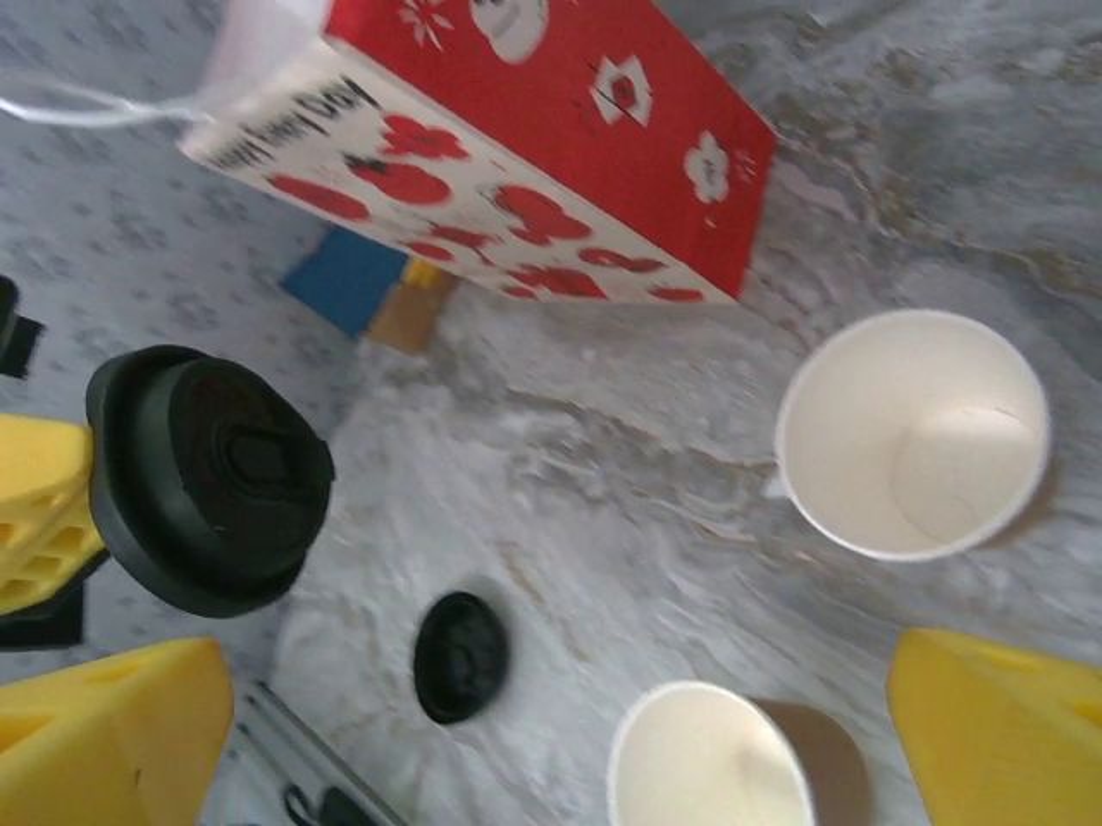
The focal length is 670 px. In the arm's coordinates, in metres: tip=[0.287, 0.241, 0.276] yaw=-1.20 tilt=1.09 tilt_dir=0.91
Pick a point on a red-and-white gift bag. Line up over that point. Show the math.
Red-and-white gift bag: at (553, 150)
Where the gripper would land: (1027, 691)
Error right in the picture: about -0.085 m
Error up in the picture: about 0.223 m
Picture right, in the arm's axes = (cos(yaw), sin(yaw)) = (cos(-1.20), sin(-1.20)) = (0.362, -0.932)
Picture up, in the arm's axes = (-sin(yaw), cos(yaw)) = (0.932, 0.362)
Move = error right * picture right + error up * picture up = -0.085 * (0.362, -0.932) + 0.223 * (0.932, 0.362) = (0.177, 0.160) m
Goal = tip + move = (0.287, 0.241) + (0.177, 0.160) = (0.464, 0.401) m
Distance to move = sqrt(0.177^2 + 0.160^2) = 0.239 m
Lined up to begin with (within 0.02 m)? 0.239 >= 0.02, so no
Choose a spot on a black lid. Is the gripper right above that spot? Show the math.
Black lid: at (460, 653)
Where the gripper would land: (1027, 691)
Error right in the picture: about -0.345 m
Error up in the picture: about 0.039 m
Picture right, in the arm's axes = (cos(yaw), sin(yaw)) = (cos(-1.20), sin(-1.20)) = (0.362, -0.932)
Picture up, in the arm's axes = (-sin(yaw), cos(yaw)) = (0.932, 0.362)
Move = error right * picture right + error up * picture up = -0.345 * (0.362, -0.932) + 0.039 * (0.932, 0.362) = (-0.089, 0.336) m
Goal = tip + move = (0.287, 0.241) + (-0.089, 0.336) = (0.198, 0.577) m
Distance to move = sqrt((-0.089)^2 + 0.336^2) = 0.348 m
Lined up (within 0.02 m)? 0.348 >= 0.02, so no
